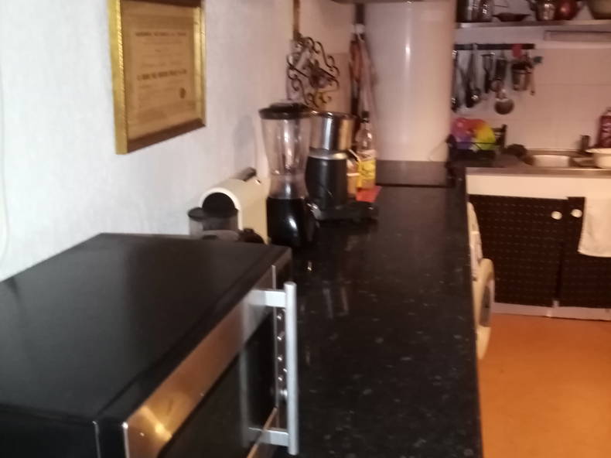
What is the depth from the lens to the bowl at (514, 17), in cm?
323.7
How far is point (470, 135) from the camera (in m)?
3.316
